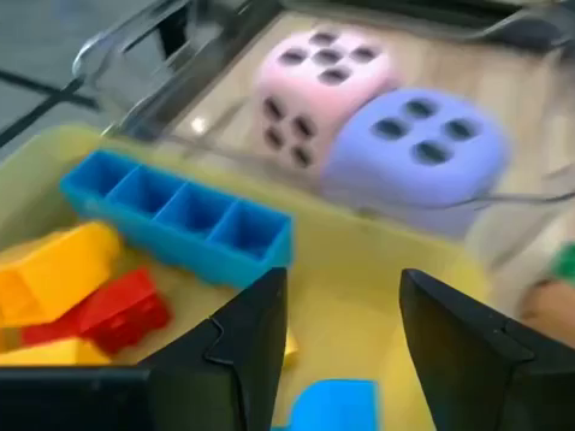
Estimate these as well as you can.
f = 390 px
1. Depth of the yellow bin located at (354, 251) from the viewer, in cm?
Approx. 20.9 cm.
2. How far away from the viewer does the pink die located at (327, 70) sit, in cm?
Approx. 24.0 cm.
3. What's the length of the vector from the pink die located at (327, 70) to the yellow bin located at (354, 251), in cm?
Approx. 11.4 cm.
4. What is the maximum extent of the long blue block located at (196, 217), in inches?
Approx. 5.1 in.
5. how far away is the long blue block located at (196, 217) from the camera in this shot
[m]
Approx. 0.216 m.
